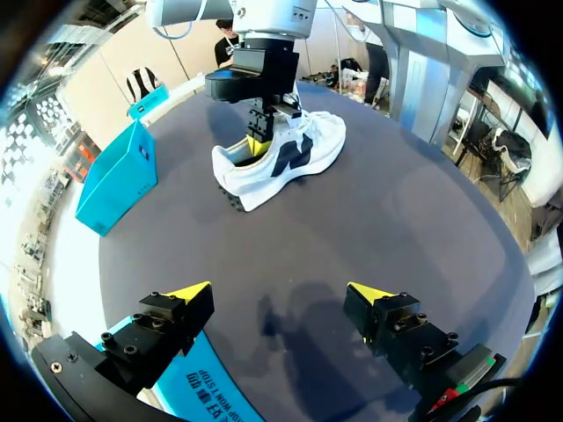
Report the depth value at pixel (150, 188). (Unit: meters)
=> It's about 0.454 meters away.
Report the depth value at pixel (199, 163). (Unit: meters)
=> It's about 0.450 meters away.
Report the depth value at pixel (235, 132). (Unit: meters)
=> It's about 0.488 meters away.
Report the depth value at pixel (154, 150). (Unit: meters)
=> It's about 0.564 meters away.
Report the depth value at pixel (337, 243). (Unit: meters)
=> It's about 0.277 meters away.
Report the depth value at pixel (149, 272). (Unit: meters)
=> It's about 0.314 meters away.
